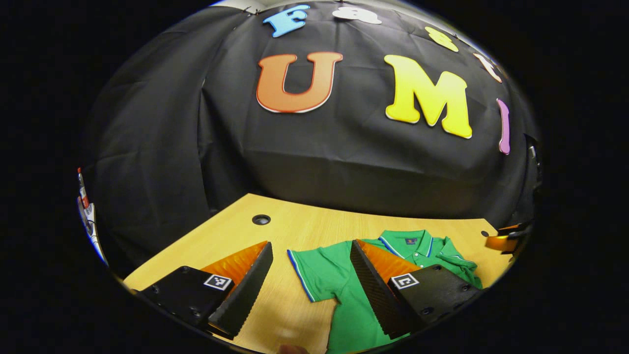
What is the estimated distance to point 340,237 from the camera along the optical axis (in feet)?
1.15

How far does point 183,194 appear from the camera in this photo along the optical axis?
453mm

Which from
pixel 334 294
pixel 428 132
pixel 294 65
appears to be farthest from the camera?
pixel 294 65

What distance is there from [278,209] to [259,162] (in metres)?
0.19

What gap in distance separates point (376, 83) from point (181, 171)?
76.8 cm

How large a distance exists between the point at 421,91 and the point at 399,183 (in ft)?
1.17

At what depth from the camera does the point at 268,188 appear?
1.804 feet

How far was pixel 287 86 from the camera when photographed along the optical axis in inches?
17.68

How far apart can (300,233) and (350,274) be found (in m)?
0.17

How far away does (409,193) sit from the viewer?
0.43 m

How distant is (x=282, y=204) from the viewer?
0.49 m

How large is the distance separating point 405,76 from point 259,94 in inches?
20.01

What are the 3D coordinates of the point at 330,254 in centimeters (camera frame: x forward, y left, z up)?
(29.0, -3.5, -17.7)

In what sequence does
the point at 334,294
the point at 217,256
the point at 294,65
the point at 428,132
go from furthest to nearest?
the point at 294,65
the point at 428,132
the point at 217,256
the point at 334,294

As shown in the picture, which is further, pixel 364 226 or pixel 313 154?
pixel 313 154

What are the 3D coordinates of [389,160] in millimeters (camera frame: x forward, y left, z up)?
(417, -220, 62)

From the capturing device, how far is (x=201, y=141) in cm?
49.3

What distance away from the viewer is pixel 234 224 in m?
0.35

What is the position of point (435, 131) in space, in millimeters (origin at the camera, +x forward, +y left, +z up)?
(356, -373, 165)

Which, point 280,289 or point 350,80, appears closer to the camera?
point 280,289

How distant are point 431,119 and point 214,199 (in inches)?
35.27

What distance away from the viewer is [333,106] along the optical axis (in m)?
0.43

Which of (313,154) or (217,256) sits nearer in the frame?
(217,256)
